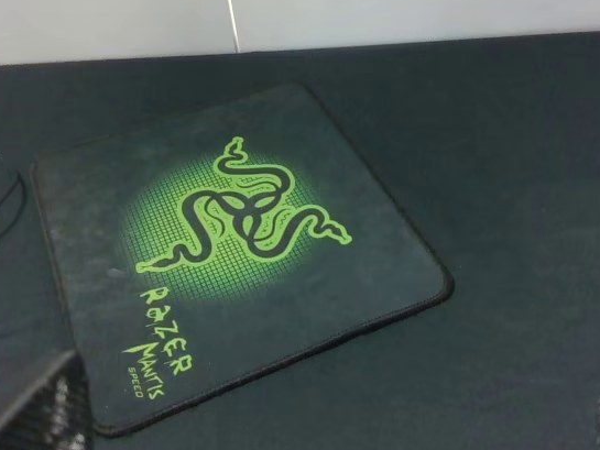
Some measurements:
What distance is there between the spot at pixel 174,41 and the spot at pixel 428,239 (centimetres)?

I'd say 33 centimetres.

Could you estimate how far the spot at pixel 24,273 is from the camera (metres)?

I'd estimate 0.49 metres.

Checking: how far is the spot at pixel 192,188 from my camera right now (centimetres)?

It's 53 centimetres away.

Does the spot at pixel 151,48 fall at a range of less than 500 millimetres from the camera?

no

